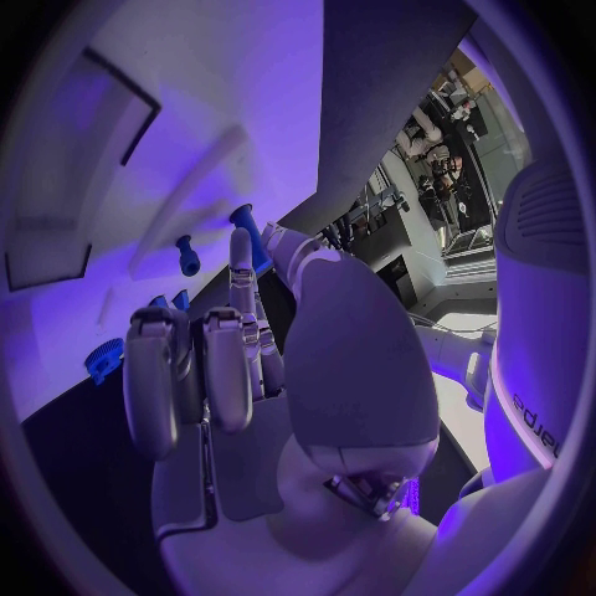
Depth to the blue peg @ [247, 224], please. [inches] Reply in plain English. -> The blue peg @ [247, 224] sits 4.9 inches from the camera.
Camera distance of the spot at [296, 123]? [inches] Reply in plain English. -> The spot at [296, 123] lies at roughly 3.3 inches from the camera.
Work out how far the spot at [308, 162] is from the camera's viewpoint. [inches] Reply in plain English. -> In camera coordinates, the spot at [308, 162] has a depth of 5.3 inches.
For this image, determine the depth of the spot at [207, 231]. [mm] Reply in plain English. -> The z-distance from the camera to the spot at [207, 231] is 119 millimetres.
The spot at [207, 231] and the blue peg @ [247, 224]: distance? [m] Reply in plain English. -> Straight-line distance, the spot at [207, 231] to the blue peg @ [247, 224]: 0.033 metres.
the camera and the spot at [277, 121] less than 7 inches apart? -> Yes.
